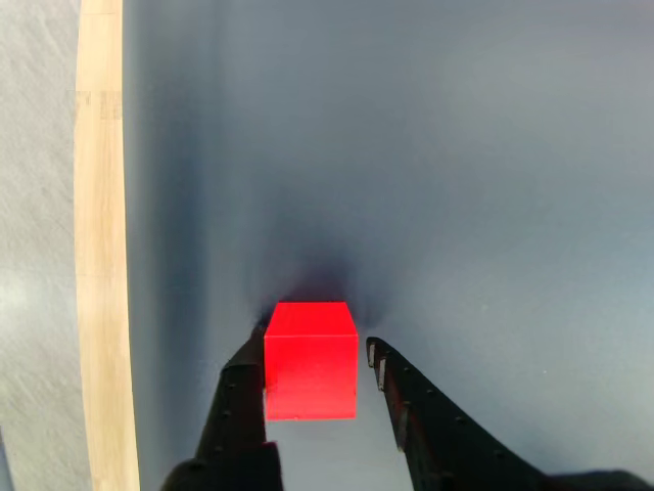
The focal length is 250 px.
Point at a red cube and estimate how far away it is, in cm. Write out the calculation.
Pixel: (312, 358)
Edges: (264, 361), (358, 361)
Apparent span = 358 - 264 = 94 px
Actual span: about 3.5 cm
Depth = focal length * actual span / apparent span = 250 * 3.5 / 94 = 9.3 cm
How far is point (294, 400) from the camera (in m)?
0.10
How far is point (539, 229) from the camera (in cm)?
13.0
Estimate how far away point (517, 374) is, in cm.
13.8
